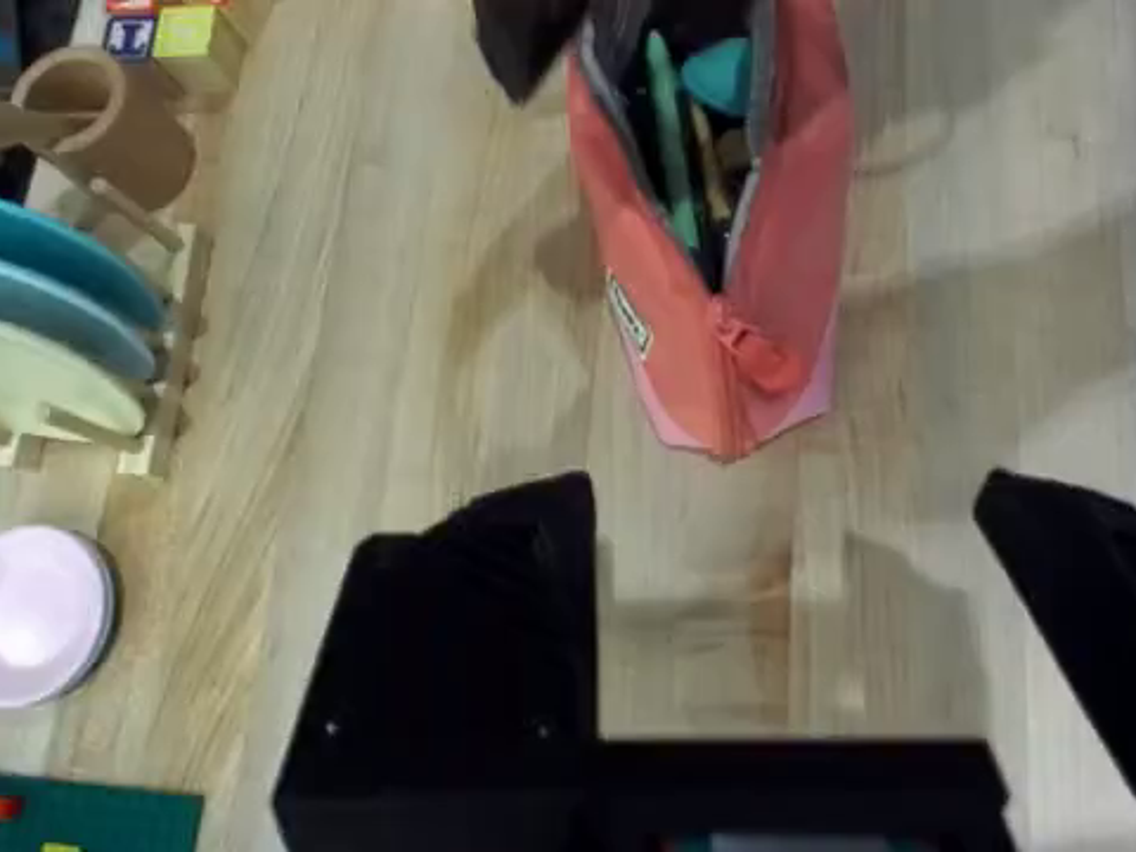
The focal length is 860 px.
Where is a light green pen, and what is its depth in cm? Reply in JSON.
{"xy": [666, 131], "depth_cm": 37.6}
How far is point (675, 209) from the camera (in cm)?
36.1
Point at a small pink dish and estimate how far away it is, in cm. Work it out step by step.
Position in the image: (5, 621)
Opposite edges: (26, 526), (26, 706)
Size in pixels = 706 - 526 = 180 px
Real size ~ 7.9 cm
Depth = focal length * real size / size in pixels = 860 * 7.9 / 180 = 37.7 cm
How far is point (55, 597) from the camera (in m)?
0.388
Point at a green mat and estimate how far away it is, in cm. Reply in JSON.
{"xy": [102, 817], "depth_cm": 36.8}
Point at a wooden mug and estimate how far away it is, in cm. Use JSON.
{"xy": [93, 119], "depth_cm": 40.6}
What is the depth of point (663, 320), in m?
0.323
